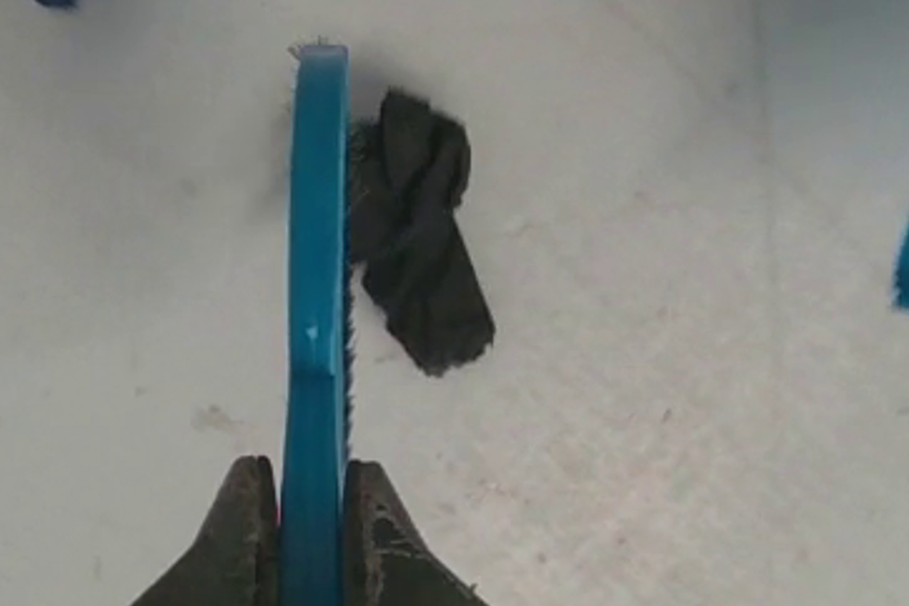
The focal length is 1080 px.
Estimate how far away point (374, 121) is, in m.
0.308
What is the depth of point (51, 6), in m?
0.279
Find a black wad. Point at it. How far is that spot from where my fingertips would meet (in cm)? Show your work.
Where the fingertips would meet: pixel (324, 478), depth: about 14.9 cm
Black wad: pixel (421, 234), depth: about 31.2 cm
Ahead = object depth - fingertip depth = 31.2 - 14.9 = 16.3 cm
Right of the fingertips: about 2.6 cm
Down from the fingertips: about -5.1 cm
Straight-line distance = sqrt(ahead^2 + right^2 + down^2) = sqrt(16.3^2 + 2.6^2 + (-5.1)^2) = 17.3 cm
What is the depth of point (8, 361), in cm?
32.6
